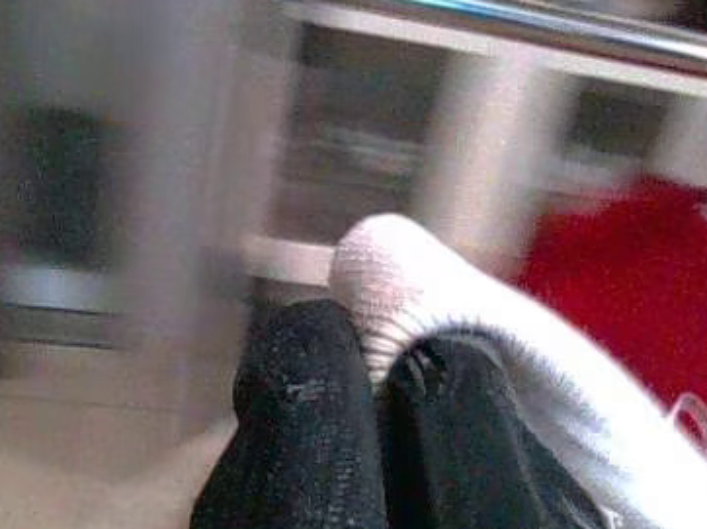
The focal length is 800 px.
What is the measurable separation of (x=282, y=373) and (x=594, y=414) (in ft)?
0.15

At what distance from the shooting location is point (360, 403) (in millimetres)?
72

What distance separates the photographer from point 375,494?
63mm

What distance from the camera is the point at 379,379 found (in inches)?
3.20

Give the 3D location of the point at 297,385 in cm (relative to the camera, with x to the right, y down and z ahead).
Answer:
(-0.5, 1.1, 7.2)

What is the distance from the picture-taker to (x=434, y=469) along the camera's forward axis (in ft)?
0.22

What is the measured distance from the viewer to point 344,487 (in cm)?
6.3

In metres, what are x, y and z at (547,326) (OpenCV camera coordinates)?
(0.024, 0.008, 0.099)

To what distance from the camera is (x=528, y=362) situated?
94 millimetres

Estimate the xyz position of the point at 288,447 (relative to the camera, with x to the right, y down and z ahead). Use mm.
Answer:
(-5, 15, 66)

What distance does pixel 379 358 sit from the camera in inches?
3.24

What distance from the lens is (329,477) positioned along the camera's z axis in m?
0.06

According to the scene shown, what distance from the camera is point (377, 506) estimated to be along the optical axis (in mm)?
63
